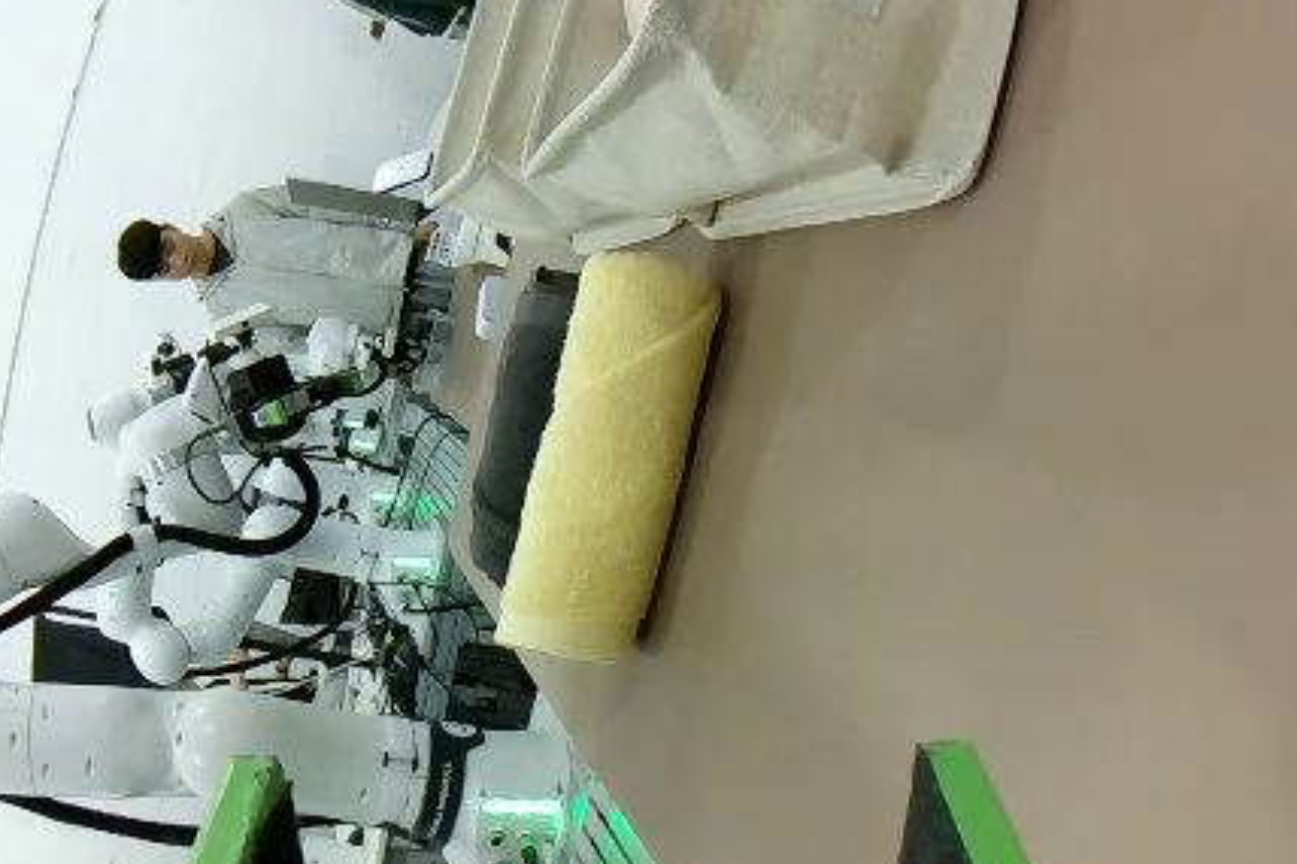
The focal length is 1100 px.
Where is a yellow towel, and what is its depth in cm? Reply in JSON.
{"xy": [604, 480], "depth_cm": 55.6}
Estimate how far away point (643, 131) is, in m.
0.41
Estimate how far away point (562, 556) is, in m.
0.57
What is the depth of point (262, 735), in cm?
96.0
